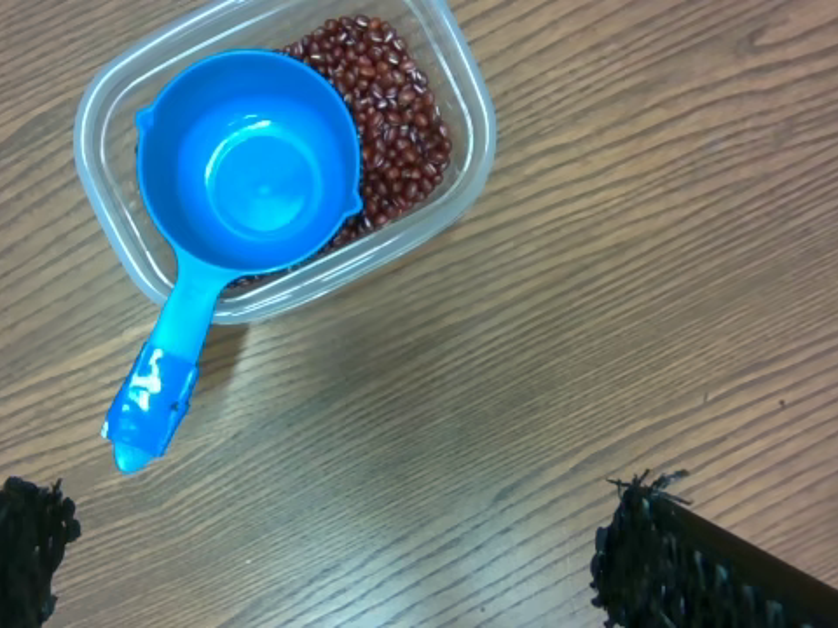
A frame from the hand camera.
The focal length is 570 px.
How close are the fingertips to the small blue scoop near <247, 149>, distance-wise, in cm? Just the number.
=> 20.3
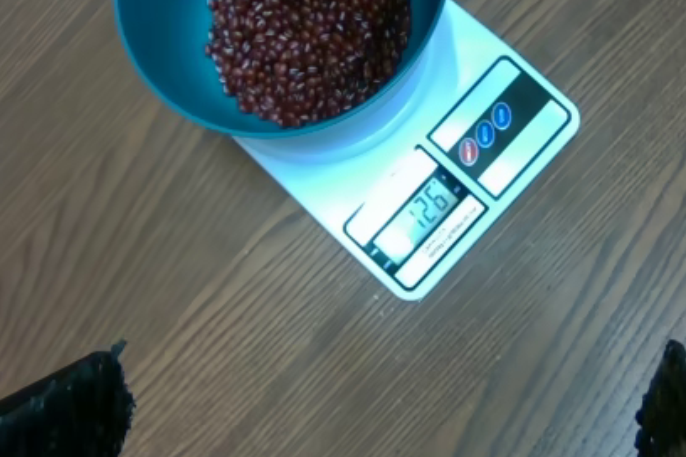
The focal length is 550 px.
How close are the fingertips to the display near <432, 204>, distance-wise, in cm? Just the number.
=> 22.7
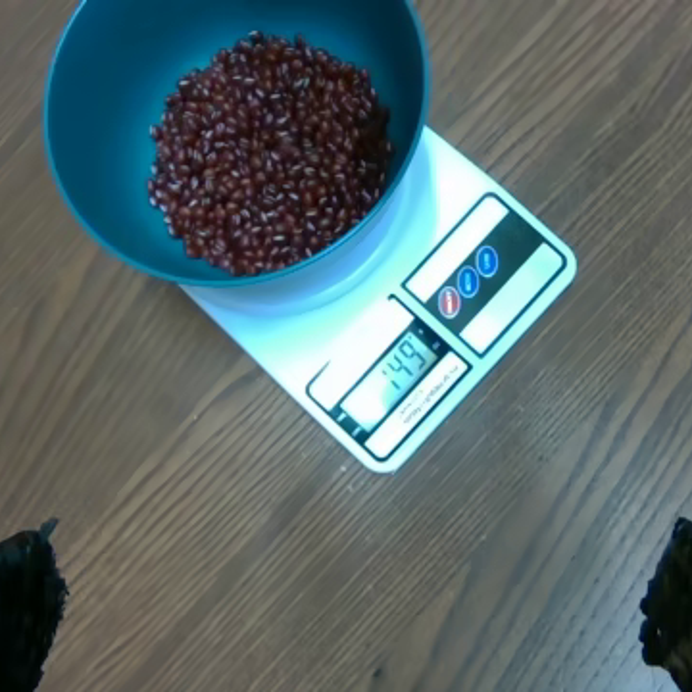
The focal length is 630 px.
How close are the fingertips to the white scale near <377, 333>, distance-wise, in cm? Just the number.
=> 23.0
